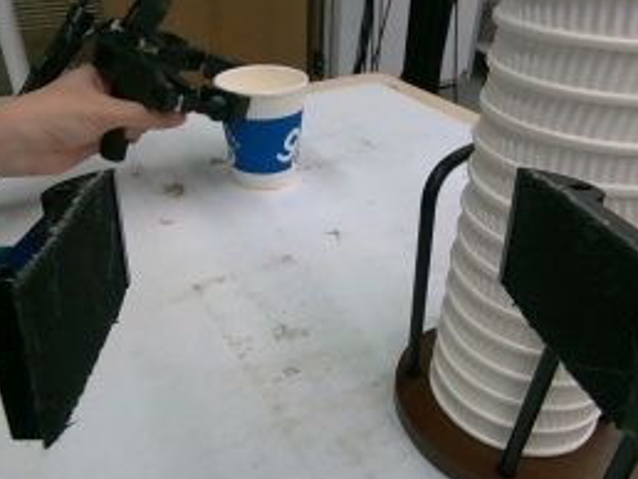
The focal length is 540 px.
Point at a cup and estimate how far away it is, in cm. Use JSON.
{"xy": [263, 139], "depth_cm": 44.4}
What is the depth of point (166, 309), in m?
0.344
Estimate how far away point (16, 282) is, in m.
0.071
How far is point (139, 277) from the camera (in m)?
0.374
